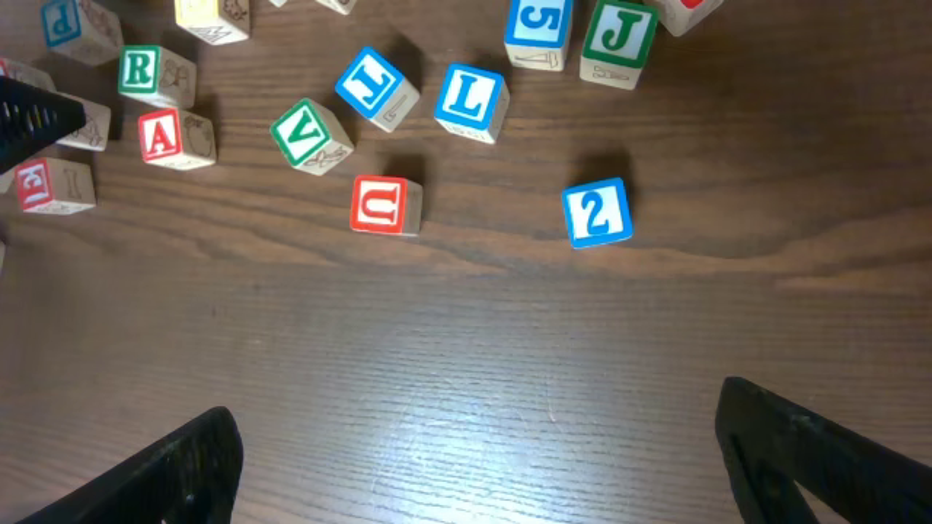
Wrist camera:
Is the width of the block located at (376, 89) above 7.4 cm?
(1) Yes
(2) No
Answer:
2
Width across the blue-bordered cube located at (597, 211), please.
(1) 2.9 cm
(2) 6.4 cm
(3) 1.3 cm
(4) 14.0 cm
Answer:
1
